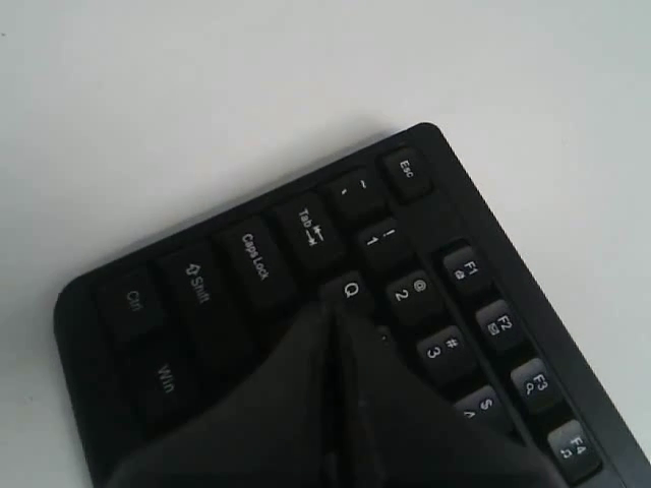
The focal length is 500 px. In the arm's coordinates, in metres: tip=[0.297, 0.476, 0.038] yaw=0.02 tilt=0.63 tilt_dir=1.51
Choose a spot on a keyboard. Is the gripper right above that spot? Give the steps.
Keyboard: pixel (388, 234)
Spot straight below the gripper: (319, 364)
Error right in the picture ≈ 0.021 m
Error up in the picture ≈ 0.041 m
Picture right, in the arm's axes = (cos(yaw), sin(yaw)) = (cos(0.02), sin(0.02)) = (1.000, 0.020)
Picture up, in the arm's axes = (-sin(yaw), cos(yaw)) = (-0.020, 1.000)
Move = error right · picture right + error up · picture up = 0.021 · (1.000, 0.020) + 0.041 · (-0.020, 1.000) = (0.020, 0.041) m
Target = tip + move = (0.297, 0.476) + (0.020, 0.041) = (0.317, 0.517) m
Length of the move = √(0.020² + 0.041²) = 0.046 m
Lined up (within 0.02 m)? 0.046 ≥ 0.02, so no
